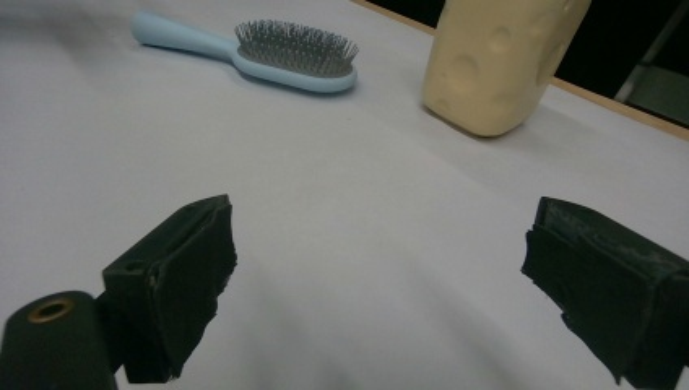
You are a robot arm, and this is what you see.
Check the photo: how much farther is the surface at 252,278 than the surface at 195,210, in centimetres? A rough figure will do. Use a full sentence.
Taking the surface at 195,210 as the reference, the surface at 252,278 is farther away by 9 centimetres.
Work out how far the brush at 260,54 is from the camera's viewpoint. Answer in centimetres. A rough figure will do. Use a full sentence.
The brush at 260,54 has a depth from the camera of 31 centimetres.
What is the distance between the camera and the surface at 420,56, in centimetres? A rough figure will do. Use a full sentence.
The camera sees the surface at 420,56 at a depth of 43 centimetres.
Between the surface at 525,93 and the surface at 72,213, which is further from where the shot was taken? Use a full sentence.
Of the surface at 72,213 and the surface at 525,93, the one sitting further away is the surface at 525,93.
What's the camera-distance offset of the surface at 358,363 beyond the surface at 163,304, in centimetres? A rough figure will do. Use a full sentence.
From the viewpoint, the surface at 358,363 is farther than the surface at 163,304 by approximately 8 centimetres.
How far is the brush at 260,54 located from the surface at 252,278, in centimetres? A rough figure will do. Use a full sentence.
Measured point to point, the brush at 260,54 and the surface at 252,278 are 22 centimetres apart.
